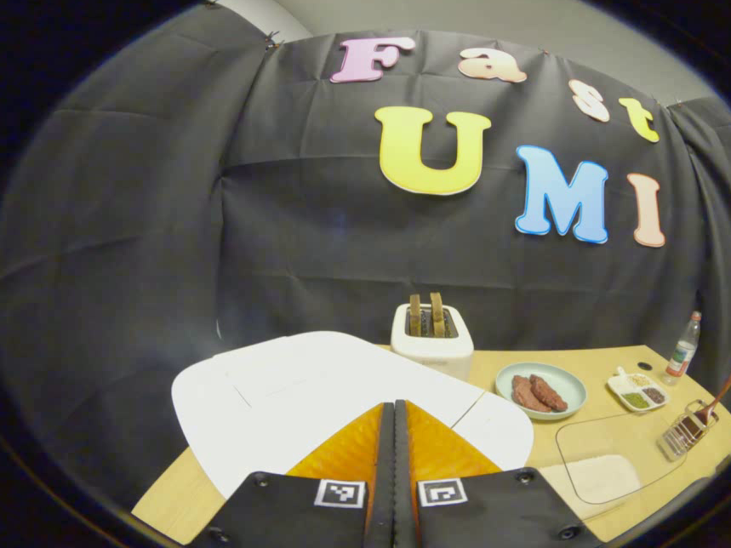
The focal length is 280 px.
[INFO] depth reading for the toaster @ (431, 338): 44.2 centimetres
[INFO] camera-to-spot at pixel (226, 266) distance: 88.0 centimetres
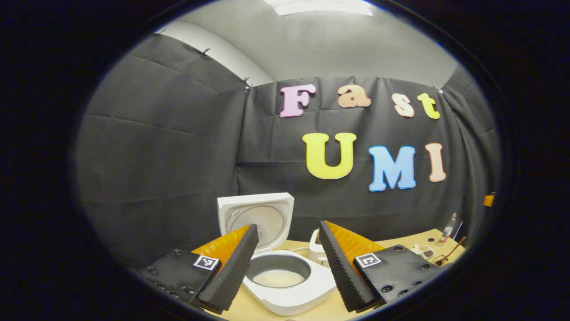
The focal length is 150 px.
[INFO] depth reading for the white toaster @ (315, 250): 47.7 centimetres
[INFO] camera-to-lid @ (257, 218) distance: 42.9 centimetres
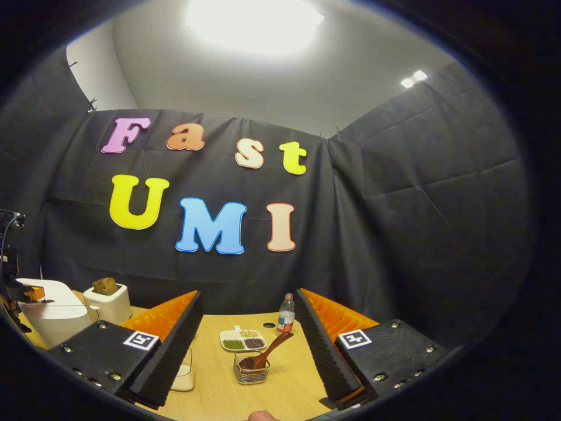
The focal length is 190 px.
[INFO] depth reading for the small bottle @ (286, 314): 57.5 centimetres
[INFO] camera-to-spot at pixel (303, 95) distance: 202.7 centimetres
